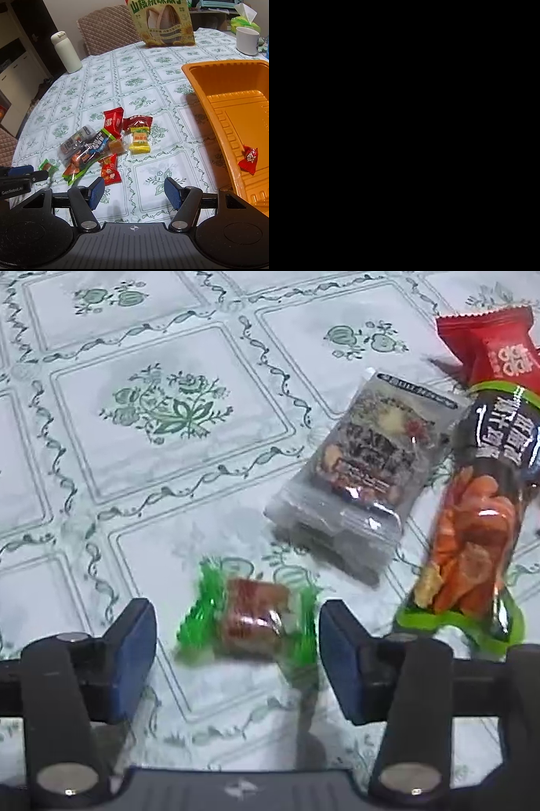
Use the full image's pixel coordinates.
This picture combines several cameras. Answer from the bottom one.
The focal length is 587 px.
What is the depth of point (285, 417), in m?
0.241
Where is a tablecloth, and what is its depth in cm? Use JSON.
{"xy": [98, 302], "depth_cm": 28.9}
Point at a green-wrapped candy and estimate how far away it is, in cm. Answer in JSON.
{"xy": [251, 620], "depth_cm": 17.3}
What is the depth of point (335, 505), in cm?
19.3
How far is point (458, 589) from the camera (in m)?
0.178
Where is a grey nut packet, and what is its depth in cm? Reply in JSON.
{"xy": [361, 467], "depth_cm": 19.9}
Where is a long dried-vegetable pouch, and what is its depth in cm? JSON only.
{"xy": [478, 522], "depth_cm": 18.1}
